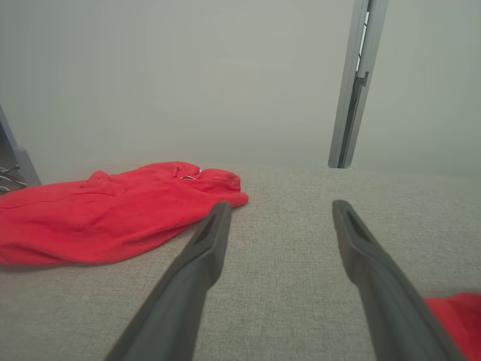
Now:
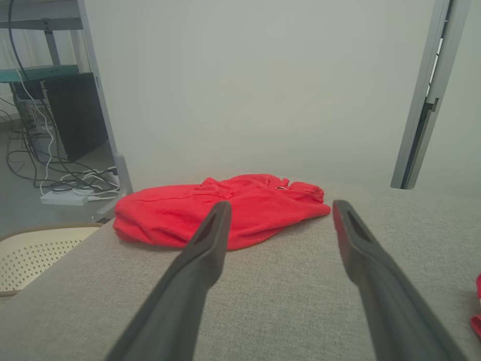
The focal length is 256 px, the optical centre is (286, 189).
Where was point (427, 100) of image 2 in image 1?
[358, 74]
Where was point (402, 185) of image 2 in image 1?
[339, 164]
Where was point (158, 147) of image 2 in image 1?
[65, 136]
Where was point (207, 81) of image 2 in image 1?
[113, 55]
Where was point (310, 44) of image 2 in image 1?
[230, 11]
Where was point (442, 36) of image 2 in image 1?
[368, 8]
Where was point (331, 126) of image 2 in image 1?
[263, 104]
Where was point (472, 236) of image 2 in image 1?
[396, 214]
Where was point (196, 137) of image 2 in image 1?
[110, 122]
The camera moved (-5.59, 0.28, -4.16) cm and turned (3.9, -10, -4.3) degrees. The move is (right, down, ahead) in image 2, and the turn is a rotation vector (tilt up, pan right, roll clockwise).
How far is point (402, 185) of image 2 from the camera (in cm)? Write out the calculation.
Same point in image 1: (339, 164)
Lens distortion: small
With the camera's turn undone = (339, 164) rotated by (-3.9, 10, 4.3) degrees = (389, 187)
Parallax in x = 389 − 402 = -13 px
Pixels from centre = 389 − 286 = 103 px
Depth = (focal length × move right − pixels from centre × move ahead) / parallax = (256 × (-5.59) − 103 × (-4.16)) / (-13) = (-1431.04 − (-428.48)) / (-13) = -1002.56 / (-13) = 77.1 cm
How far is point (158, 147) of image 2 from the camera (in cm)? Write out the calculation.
Same point in image 1: (65, 136)
Lens distortion: too large to triangulate
Depth by eye ≈ 89.0 cm
